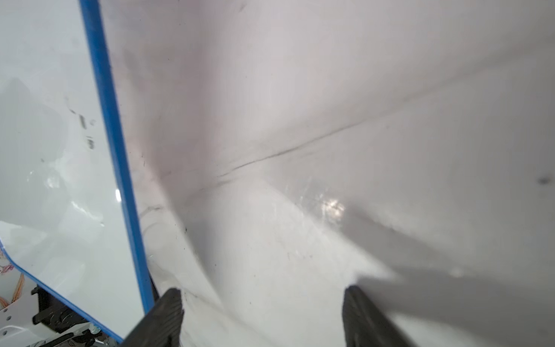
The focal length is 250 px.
How much is the distance from the surface at column 12, row 48 to the surface at column 203, row 335? -> Looks like 259 mm.
If I'm looking through this camera, how far away is the surface at column 335, row 290? -> It's about 110 mm away.
How far into the scene is the surface at column 12, row 48, counting from the camera? -> Depth: 108 mm.
depth from camera for the surface at column 421, row 330 -> Close to 86 mm.
Say the depth of the surface at column 32, row 199. -> Somewhere near 164 mm.
Is the surface at column 334, row 216 nearer the camera than the surface at column 203, row 335 is? (yes/no) -> yes
